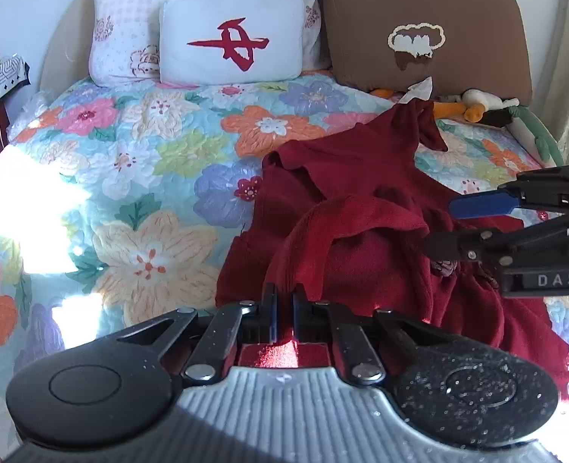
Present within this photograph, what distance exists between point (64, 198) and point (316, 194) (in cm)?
35.2

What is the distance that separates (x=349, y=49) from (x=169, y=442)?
0.726 m

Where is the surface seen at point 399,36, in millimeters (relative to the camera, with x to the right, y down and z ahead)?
(270, -450, 502)

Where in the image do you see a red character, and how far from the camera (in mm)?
[233,46], 511 mm

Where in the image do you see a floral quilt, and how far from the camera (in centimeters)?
(157, 168), 38.2 centimeters

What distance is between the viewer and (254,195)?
0.356m

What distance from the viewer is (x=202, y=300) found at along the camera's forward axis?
252mm

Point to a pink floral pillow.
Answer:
(123, 46)

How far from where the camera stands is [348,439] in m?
0.041

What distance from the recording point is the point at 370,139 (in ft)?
1.437

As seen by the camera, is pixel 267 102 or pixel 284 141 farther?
pixel 267 102

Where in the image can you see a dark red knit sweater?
[373,201]

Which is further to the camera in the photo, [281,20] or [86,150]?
[281,20]

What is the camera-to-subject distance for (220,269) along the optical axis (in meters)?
0.278

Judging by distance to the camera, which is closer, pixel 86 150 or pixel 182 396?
pixel 182 396

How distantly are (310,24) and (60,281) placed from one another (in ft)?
2.415

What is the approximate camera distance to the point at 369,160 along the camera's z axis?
0.397 meters

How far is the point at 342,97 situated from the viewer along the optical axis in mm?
555

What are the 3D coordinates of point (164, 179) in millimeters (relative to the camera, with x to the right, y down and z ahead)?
(-167, -72, 367)

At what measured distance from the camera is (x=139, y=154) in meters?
0.397

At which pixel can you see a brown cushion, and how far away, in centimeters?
(422, 46), 50.5 centimeters

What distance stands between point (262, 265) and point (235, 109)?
1.202 feet
